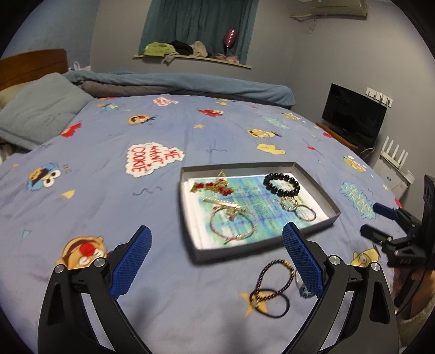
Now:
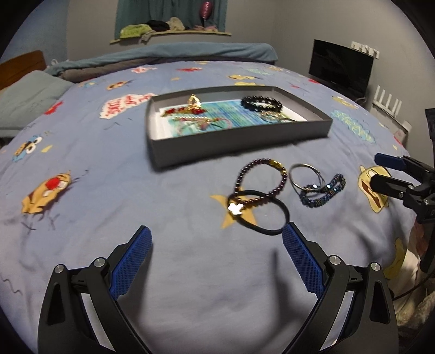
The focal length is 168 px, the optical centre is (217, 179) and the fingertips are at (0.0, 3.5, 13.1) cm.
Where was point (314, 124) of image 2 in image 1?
[324, 221]
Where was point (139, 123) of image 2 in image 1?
[169, 195]
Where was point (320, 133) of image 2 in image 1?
[327, 224]
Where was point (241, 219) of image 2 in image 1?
[257, 309]
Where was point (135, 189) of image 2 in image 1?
[179, 283]
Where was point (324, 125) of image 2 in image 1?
[333, 219]
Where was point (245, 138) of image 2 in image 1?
[268, 242]
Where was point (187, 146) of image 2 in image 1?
[223, 251]
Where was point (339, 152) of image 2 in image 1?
[339, 242]
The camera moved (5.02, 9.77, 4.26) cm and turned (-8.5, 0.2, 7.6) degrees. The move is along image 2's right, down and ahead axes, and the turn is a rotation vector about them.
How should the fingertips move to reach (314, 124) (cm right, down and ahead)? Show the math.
Same point in image 1: (324, 221)
Lens distortion: too large to triangulate
Depth ≈ 21.8 cm
Right of the camera ≈ 14.9 cm
Down from the camera ≈ -8.6 cm
Offset = (right, down, depth) - fingertips = (14.9, -8.6, 21.8) - (0.0, 3.5, 13.1) = (14.9, -12.1, 8.7) cm
Between the fingers? no
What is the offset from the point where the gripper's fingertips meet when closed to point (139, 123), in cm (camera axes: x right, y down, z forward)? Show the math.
Same point in image 1: (169, 195)
Lens distortion: too large to triangulate
Depth ≈ 26.0 cm
Right of the camera ≈ -13.7 cm
Down from the camera ≈ -10.0 cm
Offset = (right, down, depth) - fingertips = (-13.7, -10.0, 26.0) - (0.0, 3.5, 13.1) = (-13.7, -13.5, 12.9) cm
Between the fingers? no
